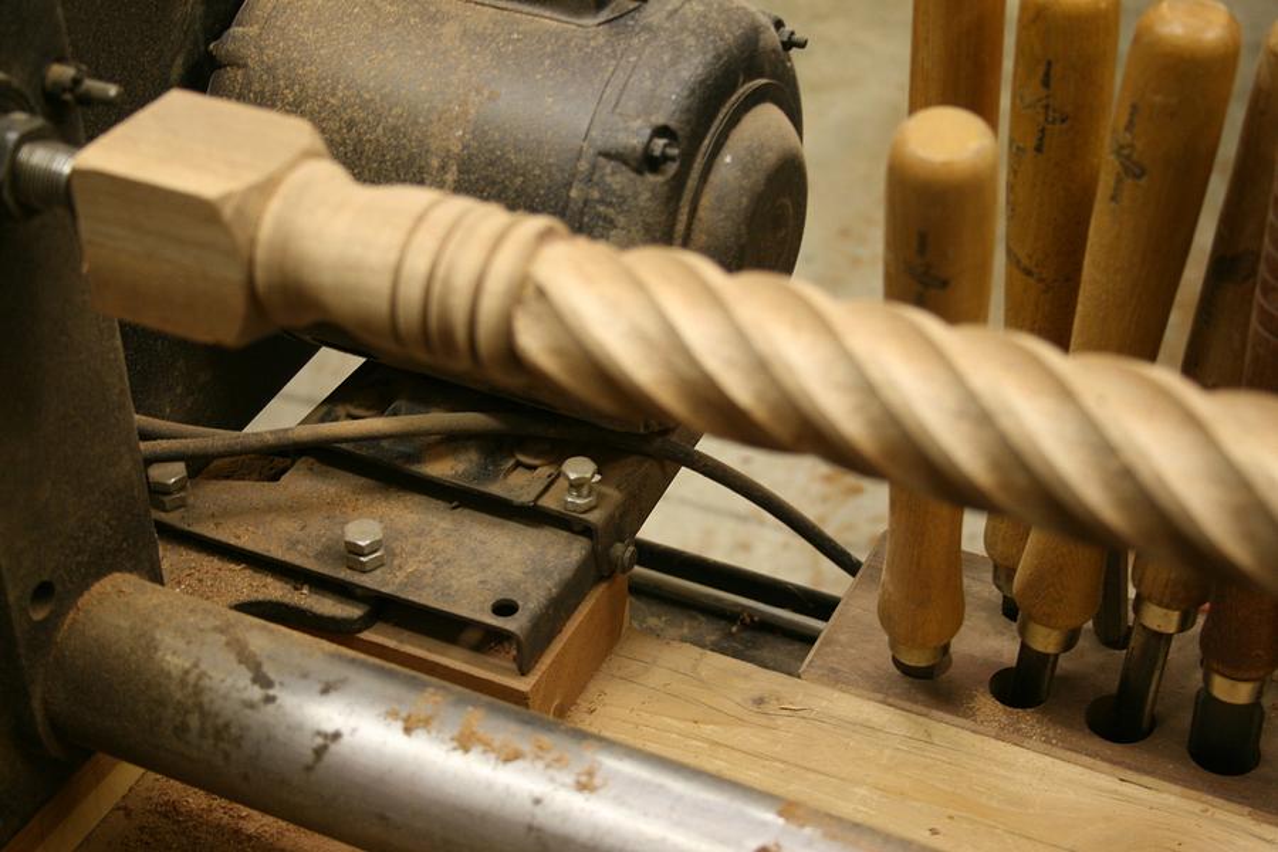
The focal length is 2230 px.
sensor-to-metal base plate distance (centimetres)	98
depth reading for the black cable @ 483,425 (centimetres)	100
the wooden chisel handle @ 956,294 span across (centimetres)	3
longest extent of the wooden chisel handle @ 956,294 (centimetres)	20
